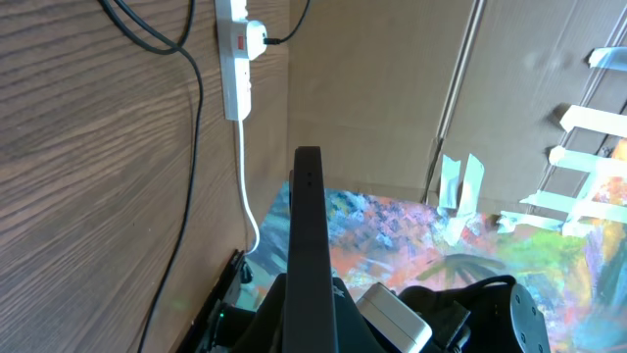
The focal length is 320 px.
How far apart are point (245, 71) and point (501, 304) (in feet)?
1.465

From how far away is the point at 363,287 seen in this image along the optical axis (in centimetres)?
117.3

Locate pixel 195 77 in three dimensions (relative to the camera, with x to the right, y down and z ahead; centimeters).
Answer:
(-15.4, -12.8, 41.0)

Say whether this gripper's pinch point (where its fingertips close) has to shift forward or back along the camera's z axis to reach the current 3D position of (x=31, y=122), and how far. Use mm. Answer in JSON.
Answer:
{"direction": "forward", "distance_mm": 121}

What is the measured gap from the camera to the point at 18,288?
22.4 cm

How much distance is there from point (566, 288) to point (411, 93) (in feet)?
2.683

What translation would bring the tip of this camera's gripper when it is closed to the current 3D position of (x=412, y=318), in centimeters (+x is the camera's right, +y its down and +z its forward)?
(5.7, 4.7, 8.7)

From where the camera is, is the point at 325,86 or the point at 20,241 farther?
the point at 325,86

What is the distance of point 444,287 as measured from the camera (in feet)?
3.615

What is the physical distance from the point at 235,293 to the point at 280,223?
0.461 m

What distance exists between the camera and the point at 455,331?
0.605ft

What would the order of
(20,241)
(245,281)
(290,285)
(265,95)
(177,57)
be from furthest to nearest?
1. (265,95)
2. (245,281)
3. (177,57)
4. (20,241)
5. (290,285)

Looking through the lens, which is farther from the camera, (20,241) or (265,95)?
(265,95)

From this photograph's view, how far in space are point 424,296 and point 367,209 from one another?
2.342 feet

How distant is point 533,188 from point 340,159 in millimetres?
542

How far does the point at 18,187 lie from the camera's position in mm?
214

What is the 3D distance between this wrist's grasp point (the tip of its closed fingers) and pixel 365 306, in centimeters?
10.8

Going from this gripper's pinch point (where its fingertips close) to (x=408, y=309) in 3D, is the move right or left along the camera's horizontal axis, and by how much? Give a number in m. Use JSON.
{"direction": "right", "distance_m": 0.056}

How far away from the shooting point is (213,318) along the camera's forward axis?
0.513 meters

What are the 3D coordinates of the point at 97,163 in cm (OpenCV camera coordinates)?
(-19.0, -1.2, 27.6)

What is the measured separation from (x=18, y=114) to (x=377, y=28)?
2.399 ft

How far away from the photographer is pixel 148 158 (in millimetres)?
343

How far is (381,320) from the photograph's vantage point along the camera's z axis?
0.183m

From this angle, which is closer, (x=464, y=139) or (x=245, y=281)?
(x=245, y=281)

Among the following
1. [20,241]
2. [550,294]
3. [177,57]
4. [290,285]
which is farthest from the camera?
[550,294]

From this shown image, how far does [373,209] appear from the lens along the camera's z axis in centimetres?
100.7

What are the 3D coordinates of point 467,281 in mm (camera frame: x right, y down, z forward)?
(518, 354, 1072)
